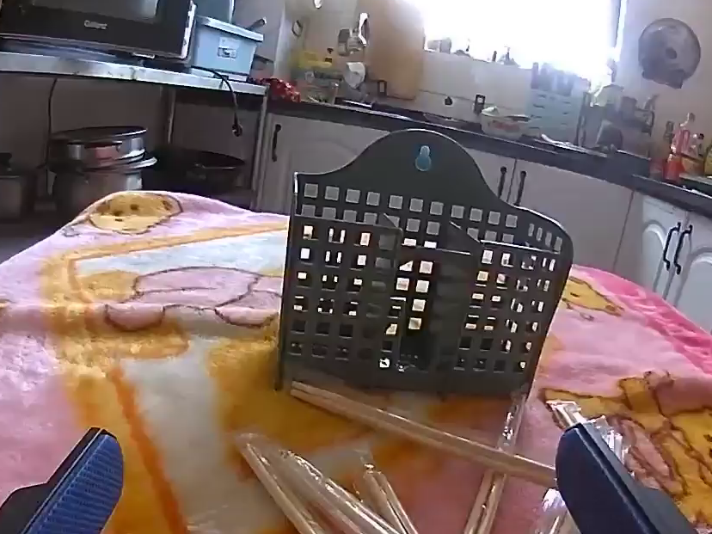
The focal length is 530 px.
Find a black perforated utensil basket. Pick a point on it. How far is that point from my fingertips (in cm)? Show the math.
Where the fingertips would meet: pixel (329, 432), depth ≈ 13.1 cm
Black perforated utensil basket: pixel (415, 278), depth ≈ 31.3 cm
Forward = object depth - fingertip depth = 31.3 - 13.1 = 18.2 cm
Right of the fingertips ≈ 5.1 cm
Down from the fingertips ≈ -4.4 cm
Straight-line distance = √(forward² + right² + down²) = √(18.2² + 5.1² + (-4.4)²) = 19.4 cm
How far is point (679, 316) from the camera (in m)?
0.597
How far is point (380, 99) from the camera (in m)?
2.103
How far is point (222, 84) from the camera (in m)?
1.329
